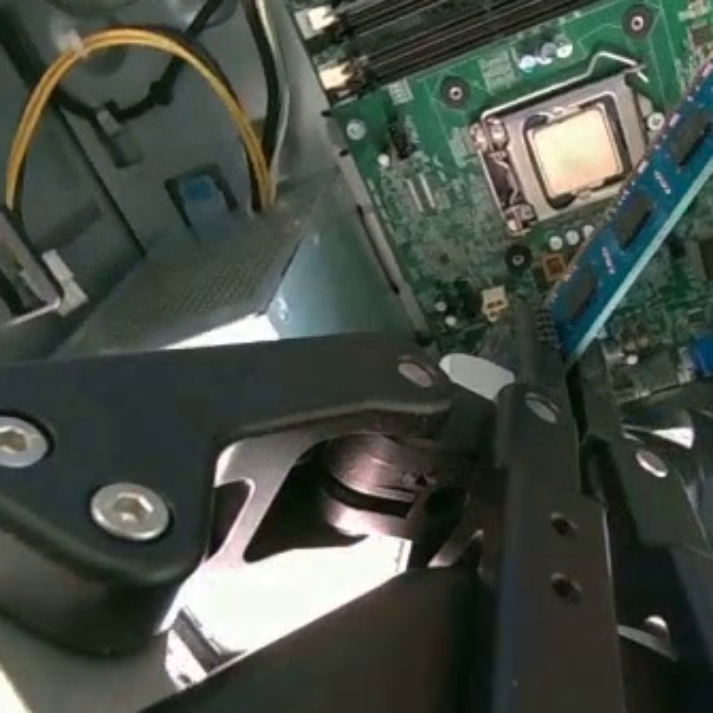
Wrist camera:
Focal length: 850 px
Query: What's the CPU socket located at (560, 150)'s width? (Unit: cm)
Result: 6 centimeters
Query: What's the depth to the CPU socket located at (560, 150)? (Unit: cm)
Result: Its depth is about 34 centimeters.
